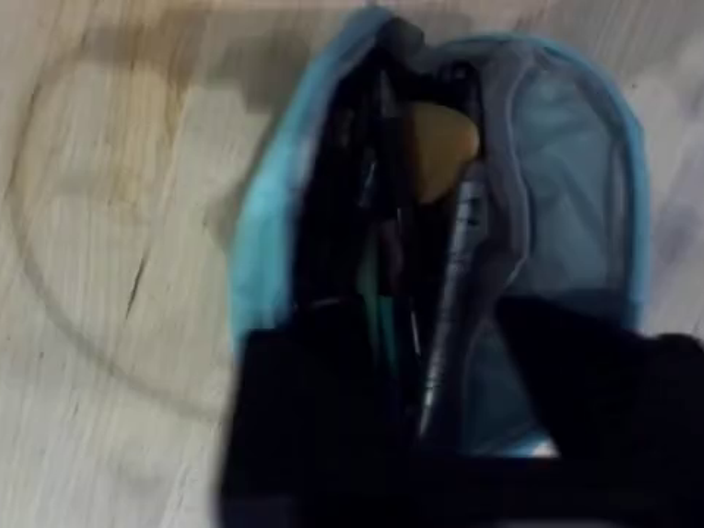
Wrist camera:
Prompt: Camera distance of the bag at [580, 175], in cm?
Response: 18.1 centimetres

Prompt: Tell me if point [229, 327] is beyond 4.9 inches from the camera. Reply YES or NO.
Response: YES

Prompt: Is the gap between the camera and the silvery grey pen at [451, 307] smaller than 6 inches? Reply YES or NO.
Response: NO

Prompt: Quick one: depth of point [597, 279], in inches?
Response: 7.6 inches

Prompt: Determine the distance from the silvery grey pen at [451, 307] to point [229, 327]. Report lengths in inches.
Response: 4.2 inches

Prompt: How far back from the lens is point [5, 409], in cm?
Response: 25.0 centimetres

